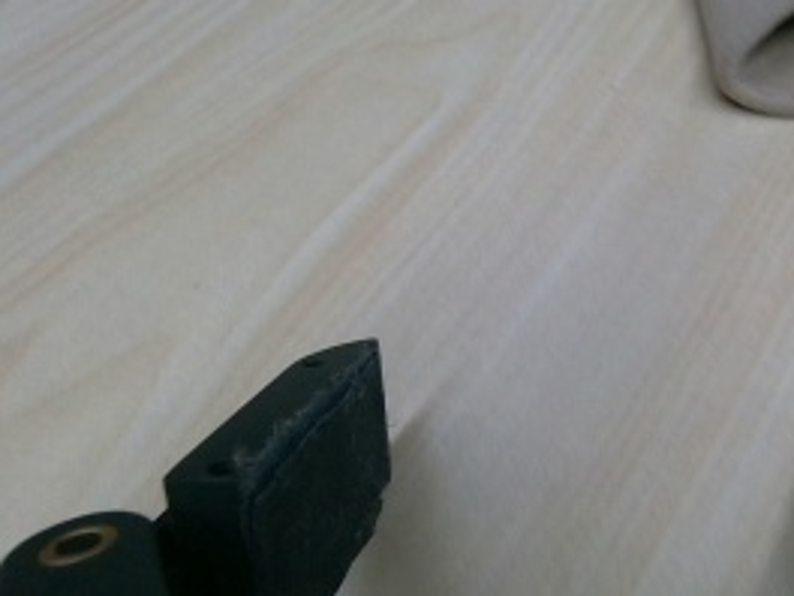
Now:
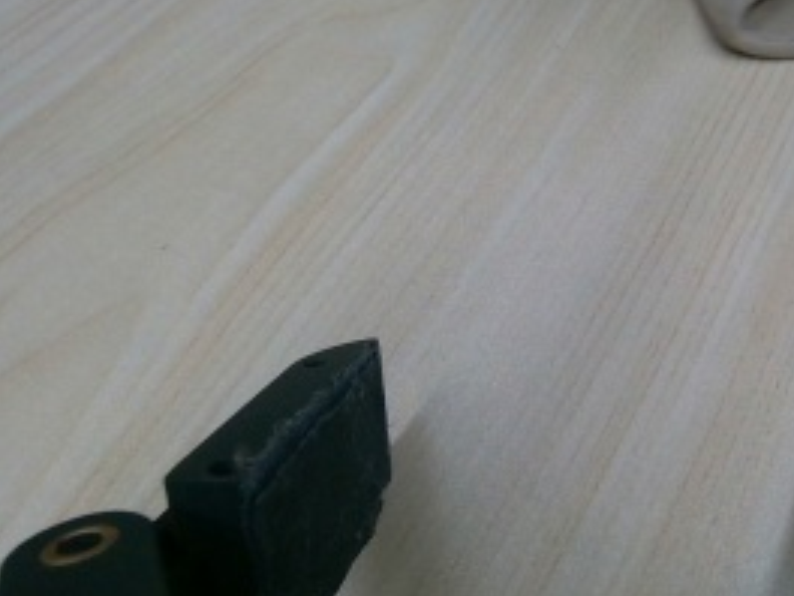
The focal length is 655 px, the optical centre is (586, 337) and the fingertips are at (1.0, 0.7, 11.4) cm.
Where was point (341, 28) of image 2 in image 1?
[390, 58]
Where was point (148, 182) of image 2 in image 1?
[185, 214]
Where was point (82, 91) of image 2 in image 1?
[125, 113]
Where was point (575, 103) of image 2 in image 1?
[629, 151]
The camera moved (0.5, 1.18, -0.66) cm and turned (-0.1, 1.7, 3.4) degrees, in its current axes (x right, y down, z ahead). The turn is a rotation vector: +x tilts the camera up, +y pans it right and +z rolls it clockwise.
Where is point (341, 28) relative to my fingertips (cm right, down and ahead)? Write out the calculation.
In image 1: (390, 58)
Lens distortion: small
With the camera's turn undone = (390, 58) rotated by (0.1, -1.7, -3.4) degrees = (352, 67)
Disparity in y = 67 - 28 = 39 px
Pixels from centre = 67 - 337 = -270 px
Depth = (focal length * move down - pixels from centre * move ahead) / disparity = (655 * 1.18 - (-270) * (-0.66)) / 39 = (772.9 - 178.2) / 39 = 594.7 / 39 = 15.2 cm
Right of the camera = (x - centre x) * depth / focal length = (341 - 586) * 15.2 / 655 = -5.7 cm
Down from the camera = (y - centre y) * depth / focal length = (28 - 337) * 15.2 / 655 = -7.2 cm
From the fingertips = (right, down, depth) - fingertips = (-5.7, -7.2, 15.2) - (1.0, 0.7, 11.4) = (-6.7, -7.9, 3.8) cm
Is that point where the fingertips would close? no
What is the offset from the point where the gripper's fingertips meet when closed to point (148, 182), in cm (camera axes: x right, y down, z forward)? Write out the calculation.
In image 1: (185, 214)
Lens distortion: small
With the camera's turn undone = (185, 214) rotated by (0.1, -1.7, -3.4) degrees = (151, 236)
Disparity in y = 236 - 182 = 54 px
Pixels from centre = 236 - 337 = -101 px
Depth = (focal length * move down - pixels from centre * move ahead) / disparity = (655 * 1.18 - (-101) * (-0.66)) / 54 = (772.9 - 66.66) / 54 = 706.24 / 54 = 13.1 cm
Right of the camera = (x - centre x) * depth / focal length = (148 - 586) * 13.1 / 655 = -8.8 cm
Down from the camera = (y - centre y) * depth / focal length = (182 - 337) * 13.1 / 655 = -3.1 cm
From the fingertips = (right, down, depth) - fingertips = (-8.8, -3.1, 13.1) - (1.0, 0.7, 11.4) = (-9.8, -3.8, 1.7) cm
Is that point where the fingertips would close? no
